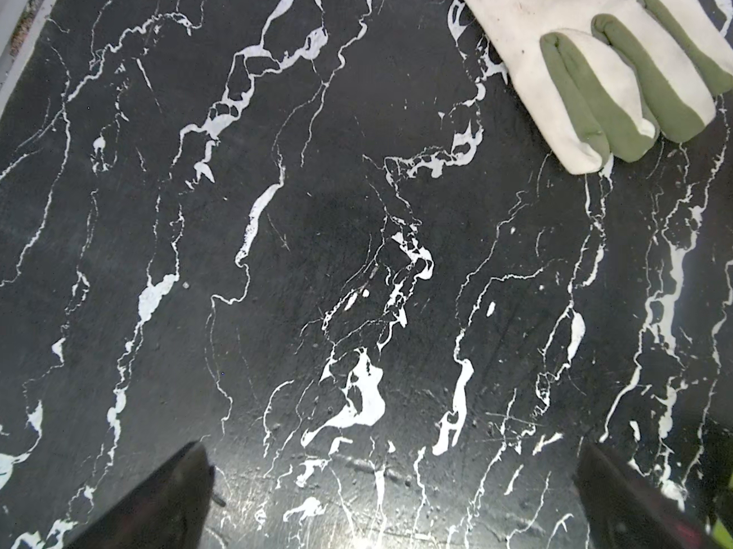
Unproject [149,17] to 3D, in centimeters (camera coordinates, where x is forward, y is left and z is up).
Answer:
(22.3, 12.4, 14.0)

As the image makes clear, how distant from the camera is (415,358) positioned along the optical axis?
219 mm

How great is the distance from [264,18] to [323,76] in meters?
0.047

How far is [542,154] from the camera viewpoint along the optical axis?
222 millimetres

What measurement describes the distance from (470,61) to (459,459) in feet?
0.733

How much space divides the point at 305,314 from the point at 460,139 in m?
0.134

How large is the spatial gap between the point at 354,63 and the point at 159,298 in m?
0.168

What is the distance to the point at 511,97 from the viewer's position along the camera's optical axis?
222mm

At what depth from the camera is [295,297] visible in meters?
0.219

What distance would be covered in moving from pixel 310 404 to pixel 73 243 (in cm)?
15.3

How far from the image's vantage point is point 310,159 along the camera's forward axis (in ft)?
0.726

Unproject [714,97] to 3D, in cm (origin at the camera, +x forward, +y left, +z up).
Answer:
(22.3, -23.0, 11.0)

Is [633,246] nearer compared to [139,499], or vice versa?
[139,499]

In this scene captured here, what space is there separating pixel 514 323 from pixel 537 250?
0.144 feet

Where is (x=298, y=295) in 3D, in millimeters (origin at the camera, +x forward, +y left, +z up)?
(219, 37, -11)

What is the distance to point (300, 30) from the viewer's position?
223mm

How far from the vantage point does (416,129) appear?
22.2cm

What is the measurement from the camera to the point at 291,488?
21.7 centimetres

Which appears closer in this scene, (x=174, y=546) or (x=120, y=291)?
(x=174, y=546)

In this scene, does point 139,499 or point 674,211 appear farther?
point 674,211

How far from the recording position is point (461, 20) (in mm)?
224
